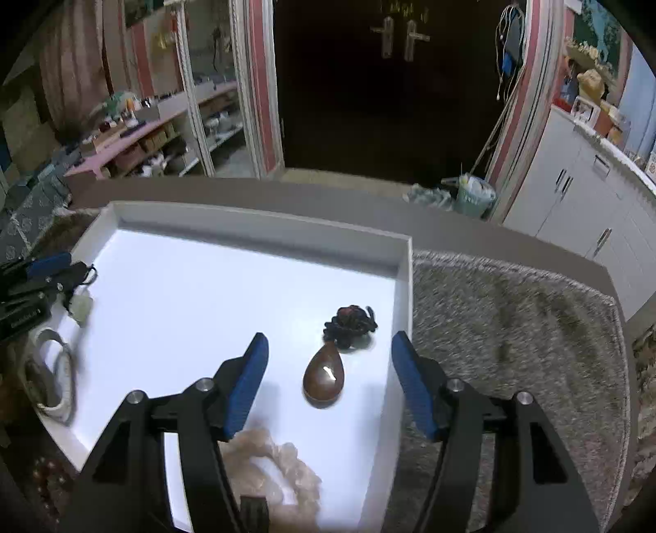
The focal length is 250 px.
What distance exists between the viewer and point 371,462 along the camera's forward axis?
115mm

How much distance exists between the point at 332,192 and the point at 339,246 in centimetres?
10.1

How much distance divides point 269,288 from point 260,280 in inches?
0.44

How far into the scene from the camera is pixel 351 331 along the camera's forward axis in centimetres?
15.6

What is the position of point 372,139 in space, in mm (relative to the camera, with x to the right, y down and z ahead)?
(285, -845, 1473)

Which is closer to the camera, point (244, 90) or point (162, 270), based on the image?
point (162, 270)

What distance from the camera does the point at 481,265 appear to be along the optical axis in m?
0.208

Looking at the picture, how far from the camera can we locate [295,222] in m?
0.193

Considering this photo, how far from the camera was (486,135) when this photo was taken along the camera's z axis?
1195 mm

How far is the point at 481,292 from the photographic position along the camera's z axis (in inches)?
7.51

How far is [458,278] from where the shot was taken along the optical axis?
0.200 m

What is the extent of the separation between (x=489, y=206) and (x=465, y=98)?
68.3 centimetres

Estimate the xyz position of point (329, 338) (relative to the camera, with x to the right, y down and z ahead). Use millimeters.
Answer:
(1, 45, 160)

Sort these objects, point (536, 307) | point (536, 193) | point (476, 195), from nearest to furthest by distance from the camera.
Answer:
point (536, 307) → point (536, 193) → point (476, 195)

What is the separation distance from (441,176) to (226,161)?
65.18 inches

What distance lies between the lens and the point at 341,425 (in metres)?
0.130

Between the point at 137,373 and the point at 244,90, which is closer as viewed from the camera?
the point at 137,373

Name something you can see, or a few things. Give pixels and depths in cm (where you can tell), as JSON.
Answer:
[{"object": "pale pink beaded bracelet", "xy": [270, 472]}, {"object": "brown teardrop pendant", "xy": [323, 379], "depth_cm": 14.1}]
